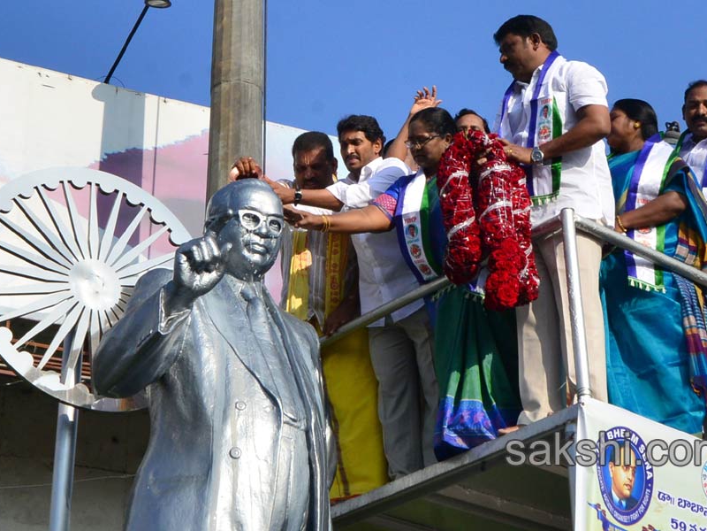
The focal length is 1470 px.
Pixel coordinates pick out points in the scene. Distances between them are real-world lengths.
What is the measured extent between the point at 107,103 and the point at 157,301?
18.6ft

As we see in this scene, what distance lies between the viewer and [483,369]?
6612 mm

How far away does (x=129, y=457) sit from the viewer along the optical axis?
10.1 metres

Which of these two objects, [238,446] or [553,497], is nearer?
[238,446]

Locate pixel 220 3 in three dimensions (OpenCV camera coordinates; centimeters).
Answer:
(-77, -152, 855)

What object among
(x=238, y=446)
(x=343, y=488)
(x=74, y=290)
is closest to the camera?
(x=238, y=446)

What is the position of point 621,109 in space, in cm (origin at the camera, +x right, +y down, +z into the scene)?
(136, -79, 741)

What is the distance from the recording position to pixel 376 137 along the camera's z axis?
308 inches

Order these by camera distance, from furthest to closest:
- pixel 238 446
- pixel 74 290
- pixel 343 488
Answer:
1. pixel 343 488
2. pixel 74 290
3. pixel 238 446

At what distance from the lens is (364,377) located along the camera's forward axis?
287 inches

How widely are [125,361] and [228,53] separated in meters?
3.82

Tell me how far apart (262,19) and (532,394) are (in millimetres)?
3320

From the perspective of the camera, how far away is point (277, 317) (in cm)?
533

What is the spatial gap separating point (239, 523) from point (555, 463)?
2.06 meters

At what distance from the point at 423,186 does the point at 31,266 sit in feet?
6.70

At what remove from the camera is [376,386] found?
23.8 ft

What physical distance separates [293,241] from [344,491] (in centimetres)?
136

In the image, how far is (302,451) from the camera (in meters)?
5.00

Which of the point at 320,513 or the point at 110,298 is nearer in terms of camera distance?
the point at 320,513

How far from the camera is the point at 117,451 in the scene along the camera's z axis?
1013 cm

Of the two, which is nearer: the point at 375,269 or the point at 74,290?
the point at 74,290

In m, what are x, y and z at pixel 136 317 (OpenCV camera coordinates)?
(-0.73, 0.17, 4.92)

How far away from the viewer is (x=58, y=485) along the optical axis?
5688 millimetres
